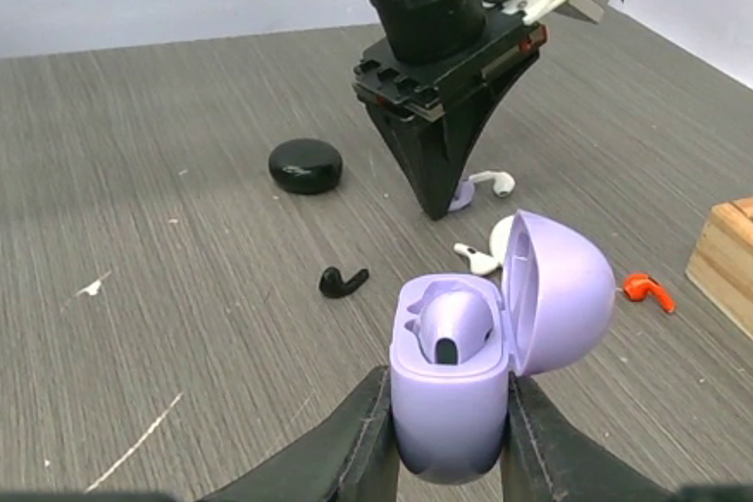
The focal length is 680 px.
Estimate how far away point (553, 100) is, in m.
0.593
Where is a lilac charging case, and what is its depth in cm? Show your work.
Position in the image: (462, 333)
Edges: (397, 436), (572, 231)
Size in pixels = √((572 - 397)² + (436 - 231)²) = 270 px
Physical size ≈ 4.6 cm
Depth = focal length × physical size / size in pixels = 680 × 4.6 / 270 = 11.6 cm
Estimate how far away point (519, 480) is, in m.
0.096
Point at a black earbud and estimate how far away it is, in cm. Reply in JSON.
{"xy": [333, 287], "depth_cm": 37.4}
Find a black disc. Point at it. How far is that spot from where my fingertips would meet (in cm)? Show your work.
Where the fingertips would meet: pixel (449, 384), depth ≈ 14.9 cm
Black disc: pixel (305, 166), depth ≈ 44.0 cm
Ahead = object depth - fingertip depth = 44.0 - 14.9 = 29.1 cm
Right of the fingertips ≈ -9.8 cm
Down from the fingertips ≈ -10.6 cm
Total distance = √(ahead² + right² + down²) = √(29.1² + (-9.8)² + (-10.6)²) = 32.5 cm
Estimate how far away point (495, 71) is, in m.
0.377
